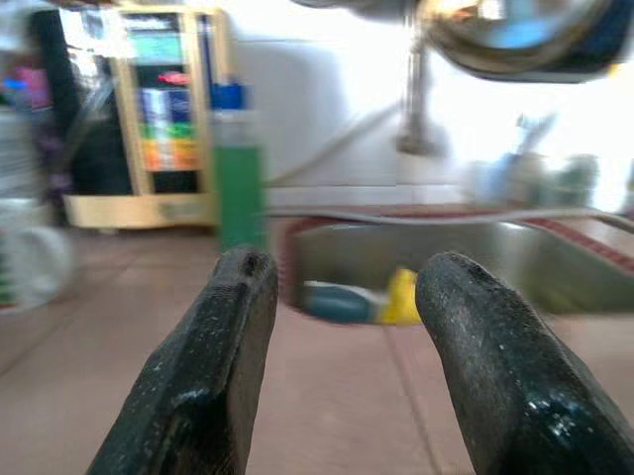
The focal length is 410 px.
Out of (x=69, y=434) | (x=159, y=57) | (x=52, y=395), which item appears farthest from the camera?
(x=159, y=57)

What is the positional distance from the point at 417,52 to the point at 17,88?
596 millimetres

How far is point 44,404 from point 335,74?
23.27 inches

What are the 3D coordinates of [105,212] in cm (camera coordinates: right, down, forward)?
(-29.1, -3.1, 54.4)

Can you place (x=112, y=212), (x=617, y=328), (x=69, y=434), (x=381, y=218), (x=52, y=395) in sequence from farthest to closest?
(x=381, y=218), (x=112, y=212), (x=617, y=328), (x=52, y=395), (x=69, y=434)

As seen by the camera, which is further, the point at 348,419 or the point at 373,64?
the point at 373,64

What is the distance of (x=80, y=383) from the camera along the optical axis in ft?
0.911

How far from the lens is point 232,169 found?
17.59 inches

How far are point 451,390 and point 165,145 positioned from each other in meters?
0.508

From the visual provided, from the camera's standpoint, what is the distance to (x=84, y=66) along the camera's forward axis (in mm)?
488

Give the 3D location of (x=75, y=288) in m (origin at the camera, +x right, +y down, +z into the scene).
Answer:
(-0.256, 0.056, 0.418)

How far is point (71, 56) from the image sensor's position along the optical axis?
48.6 cm

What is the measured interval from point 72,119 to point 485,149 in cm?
64.7

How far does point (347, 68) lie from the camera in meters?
0.663

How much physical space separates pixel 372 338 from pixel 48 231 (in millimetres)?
312

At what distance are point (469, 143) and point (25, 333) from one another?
0.682 metres

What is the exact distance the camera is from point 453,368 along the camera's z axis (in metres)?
0.084

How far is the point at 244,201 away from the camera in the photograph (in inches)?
18.13

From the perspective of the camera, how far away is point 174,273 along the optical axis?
0.452 m

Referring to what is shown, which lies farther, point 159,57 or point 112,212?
point 112,212

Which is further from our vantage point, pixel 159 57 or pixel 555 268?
pixel 555 268

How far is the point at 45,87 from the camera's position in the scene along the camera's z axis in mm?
503

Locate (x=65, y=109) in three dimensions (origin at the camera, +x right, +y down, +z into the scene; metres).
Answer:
(-0.322, -0.160, 0.506)
